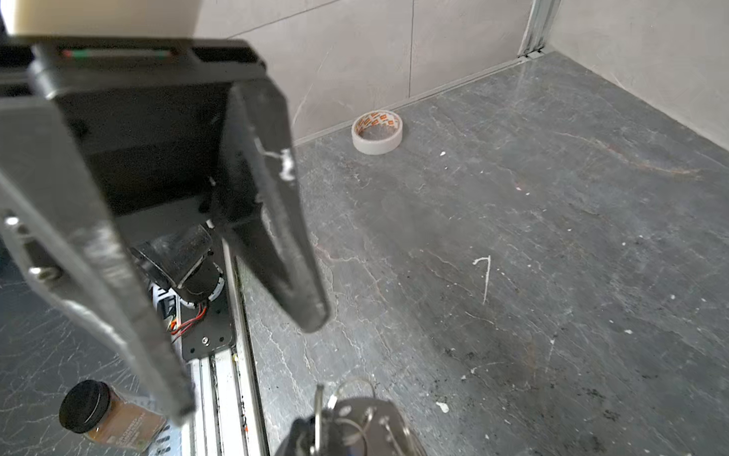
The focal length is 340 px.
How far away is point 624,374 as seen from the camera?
378mm

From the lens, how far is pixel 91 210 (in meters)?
0.071

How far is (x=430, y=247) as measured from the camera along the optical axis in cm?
48.7

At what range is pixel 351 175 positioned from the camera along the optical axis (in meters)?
0.587

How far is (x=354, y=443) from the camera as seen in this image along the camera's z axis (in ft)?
0.353

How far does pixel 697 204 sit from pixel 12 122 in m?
0.660

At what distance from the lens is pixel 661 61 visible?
2.023ft

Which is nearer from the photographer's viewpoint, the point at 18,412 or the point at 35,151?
the point at 35,151

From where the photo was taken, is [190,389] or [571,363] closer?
[190,389]

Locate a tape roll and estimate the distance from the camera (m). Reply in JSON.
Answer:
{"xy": [376, 131], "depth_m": 0.645}

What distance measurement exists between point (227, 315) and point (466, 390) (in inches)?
12.00

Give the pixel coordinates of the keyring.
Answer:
(388,449)

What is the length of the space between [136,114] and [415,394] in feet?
1.203

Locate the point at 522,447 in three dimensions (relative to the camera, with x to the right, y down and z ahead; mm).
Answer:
(149, 200, 341)

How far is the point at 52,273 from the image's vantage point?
0.092 meters

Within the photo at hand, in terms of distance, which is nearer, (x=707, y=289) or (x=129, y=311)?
(x=129, y=311)

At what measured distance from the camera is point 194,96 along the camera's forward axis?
103 mm

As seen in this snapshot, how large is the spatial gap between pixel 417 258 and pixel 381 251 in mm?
50

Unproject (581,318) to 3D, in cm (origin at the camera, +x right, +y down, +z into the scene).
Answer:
(24.0, 9.7, 41.5)
